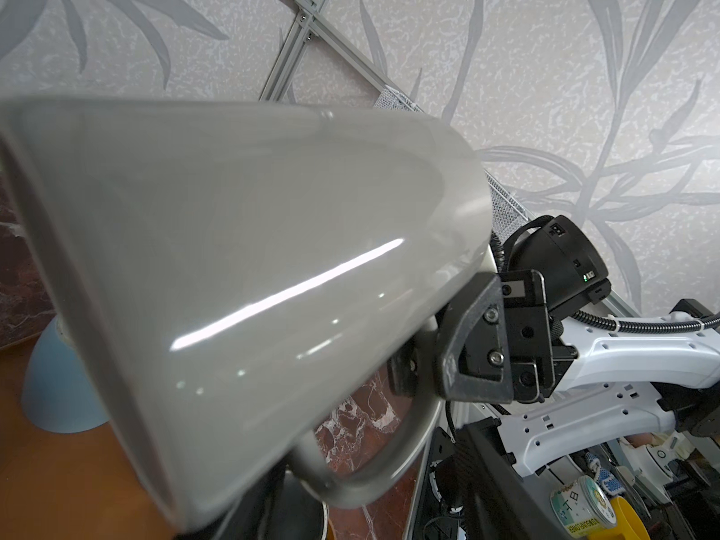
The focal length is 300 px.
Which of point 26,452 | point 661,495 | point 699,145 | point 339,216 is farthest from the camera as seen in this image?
point 661,495

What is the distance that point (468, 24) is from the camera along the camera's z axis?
1.880 feet

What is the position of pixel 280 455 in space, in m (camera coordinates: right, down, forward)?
(-0.017, 0.038, 0.067)

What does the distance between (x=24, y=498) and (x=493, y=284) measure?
0.39 meters

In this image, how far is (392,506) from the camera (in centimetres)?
43.2

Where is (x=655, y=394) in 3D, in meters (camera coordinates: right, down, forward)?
(0.346, 0.136, 0.341)

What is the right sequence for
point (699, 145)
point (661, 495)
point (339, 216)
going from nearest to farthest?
point (339, 216)
point (699, 145)
point (661, 495)

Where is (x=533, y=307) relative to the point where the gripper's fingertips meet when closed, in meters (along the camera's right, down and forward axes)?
(0.100, -0.030, 0.080)

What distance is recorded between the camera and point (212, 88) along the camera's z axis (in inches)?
24.83

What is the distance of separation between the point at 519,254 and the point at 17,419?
44.9cm

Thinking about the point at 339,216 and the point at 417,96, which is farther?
the point at 417,96

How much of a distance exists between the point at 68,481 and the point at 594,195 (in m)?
0.83

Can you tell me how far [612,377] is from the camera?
0.966 ft

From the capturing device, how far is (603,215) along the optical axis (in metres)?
0.57

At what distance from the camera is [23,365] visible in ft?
0.99

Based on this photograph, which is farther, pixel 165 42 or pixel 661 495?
pixel 661 495

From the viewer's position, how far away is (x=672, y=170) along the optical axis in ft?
1.70

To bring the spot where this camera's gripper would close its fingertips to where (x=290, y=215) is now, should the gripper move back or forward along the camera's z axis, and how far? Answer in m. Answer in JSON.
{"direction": "back", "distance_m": 0.037}

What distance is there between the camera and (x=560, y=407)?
396 mm

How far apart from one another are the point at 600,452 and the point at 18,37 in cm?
127.1

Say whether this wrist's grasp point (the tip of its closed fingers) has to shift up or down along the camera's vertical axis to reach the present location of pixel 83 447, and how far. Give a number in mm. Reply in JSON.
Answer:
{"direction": "down", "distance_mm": 102}

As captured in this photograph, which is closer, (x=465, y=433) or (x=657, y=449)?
(x=465, y=433)

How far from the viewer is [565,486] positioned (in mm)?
664

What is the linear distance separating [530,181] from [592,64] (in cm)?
20.3

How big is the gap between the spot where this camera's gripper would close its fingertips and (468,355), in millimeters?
85

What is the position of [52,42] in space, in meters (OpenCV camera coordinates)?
(-0.396, -0.275, 0.405)

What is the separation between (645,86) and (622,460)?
0.83m
